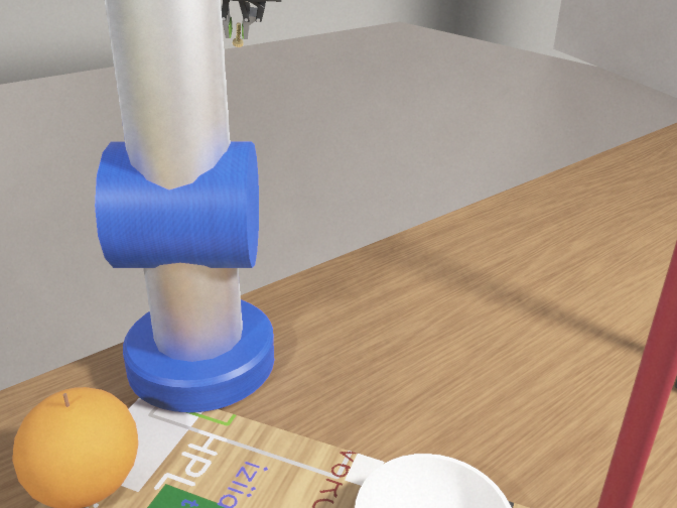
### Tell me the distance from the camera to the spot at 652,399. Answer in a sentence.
From where the picture was taken, the spot at 652,399 is about 239 millimeters away.

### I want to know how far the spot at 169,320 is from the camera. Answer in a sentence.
The spot at 169,320 lies at roughly 537 millimeters from the camera.

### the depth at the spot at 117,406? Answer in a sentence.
The distance between the camera and the spot at 117,406 comes out to 466 millimeters.

